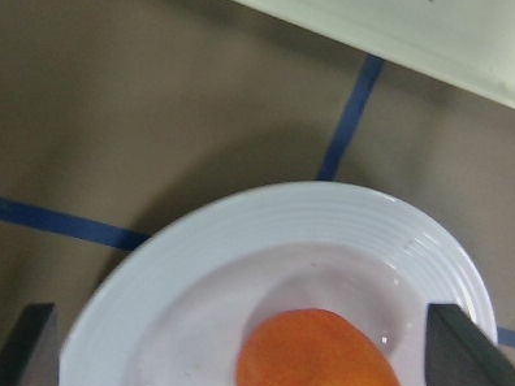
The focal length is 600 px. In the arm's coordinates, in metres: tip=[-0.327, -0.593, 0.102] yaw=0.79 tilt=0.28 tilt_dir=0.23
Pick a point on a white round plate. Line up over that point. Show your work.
White round plate: pixel (152, 347)
Spot straight below the gripper: (156, 167)
Error right in the image ≈ -0.008 m
Error up in the image ≈ -0.078 m
Image right, in the arm's axes = (cos(yaw), sin(yaw)) = (cos(0.79), sin(0.79)) = (0.704, 0.710)
Image up, in the arm's axes = (-sin(yaw), cos(yaw)) = (-0.710, 0.704)
Move = error right · image right + error up · image up = -0.008 · (0.704, 0.710) + (-0.078) · (-0.710, 0.704) = (0.050, -0.061) m
Goal = tip + move = (-0.327, -0.593) + (0.050, -0.061) = (-0.277, -0.654) m
Length of the move = √(0.050² + (-0.061)²) = 0.079 m
Already lined up (within 0.02 m)? 0.079 ≥ 0.02, so no
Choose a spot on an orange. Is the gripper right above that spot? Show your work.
Orange: pixel (306, 361)
Spot straight below the gripper: (156, 167)
Error right in the image ≈ 0.052 m
Error up in the image ≈ -0.074 m
Image right, in the arm's axes = (cos(yaw), sin(yaw)) = (cos(0.79), sin(0.79)) = (0.704, 0.710)
Image up, in the arm's axes = (-sin(yaw), cos(yaw)) = (-0.710, 0.704)
Move = error right · image right + error up · image up = 0.052 · (0.704, 0.710) + (-0.074) · (-0.710, 0.704) = (0.089, -0.015) m
Goal = tip + move = (-0.327, -0.593) + (0.089, -0.015) = (-0.238, -0.608) m
Length of the move = √(0.089² + (-0.015)²) = 0.090 m
Lined up (within 0.02 m)? 0.090 ≥ 0.02, so no
